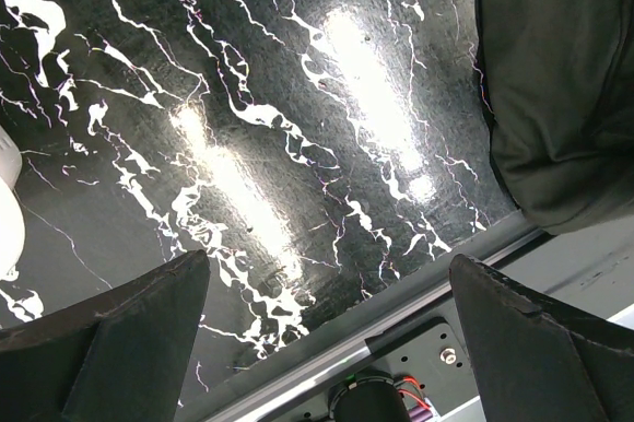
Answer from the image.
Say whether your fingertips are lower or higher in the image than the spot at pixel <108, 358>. higher
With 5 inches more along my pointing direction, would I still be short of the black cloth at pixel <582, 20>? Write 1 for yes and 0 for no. 1
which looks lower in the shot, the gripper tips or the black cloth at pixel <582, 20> the gripper tips
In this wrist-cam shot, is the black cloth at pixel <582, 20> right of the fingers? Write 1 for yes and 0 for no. 1
